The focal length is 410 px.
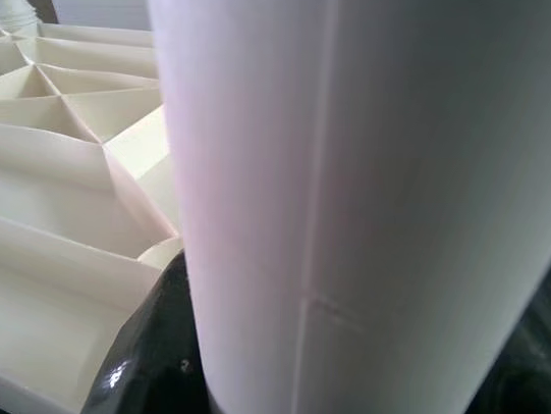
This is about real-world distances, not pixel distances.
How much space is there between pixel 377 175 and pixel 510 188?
16 mm

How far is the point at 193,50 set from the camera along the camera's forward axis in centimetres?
4.6

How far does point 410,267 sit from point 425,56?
24 millimetres

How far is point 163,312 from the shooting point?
63mm

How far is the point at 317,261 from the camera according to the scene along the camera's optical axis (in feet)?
0.166

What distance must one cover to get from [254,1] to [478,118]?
25mm

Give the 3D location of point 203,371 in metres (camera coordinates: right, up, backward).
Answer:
(-0.011, -0.024, -0.060)

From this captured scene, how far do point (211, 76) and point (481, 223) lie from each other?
0.116 ft

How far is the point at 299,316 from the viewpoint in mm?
55

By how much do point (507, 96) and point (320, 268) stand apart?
28mm

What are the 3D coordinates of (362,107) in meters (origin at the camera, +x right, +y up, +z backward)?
(0.009, 0.010, -0.041)

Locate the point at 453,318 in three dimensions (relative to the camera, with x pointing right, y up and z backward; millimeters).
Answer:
(24, -15, -54)

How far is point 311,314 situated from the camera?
0.180 feet

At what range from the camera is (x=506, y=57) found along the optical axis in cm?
3.8

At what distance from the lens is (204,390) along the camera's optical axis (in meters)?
0.061

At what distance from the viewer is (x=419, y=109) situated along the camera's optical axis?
0.040m

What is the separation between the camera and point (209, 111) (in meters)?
0.048
